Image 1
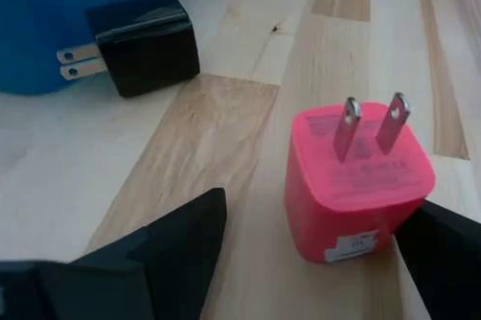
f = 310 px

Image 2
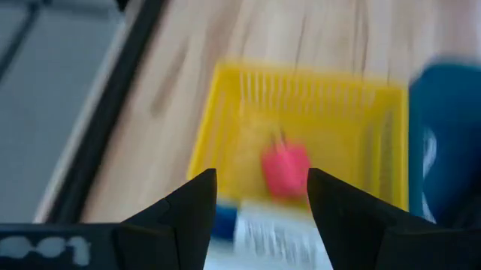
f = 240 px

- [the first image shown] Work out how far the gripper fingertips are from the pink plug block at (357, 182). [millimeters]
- About 39 mm.
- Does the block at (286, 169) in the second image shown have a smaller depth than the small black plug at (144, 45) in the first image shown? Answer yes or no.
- No.
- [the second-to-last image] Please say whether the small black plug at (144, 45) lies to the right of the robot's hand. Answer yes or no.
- No.
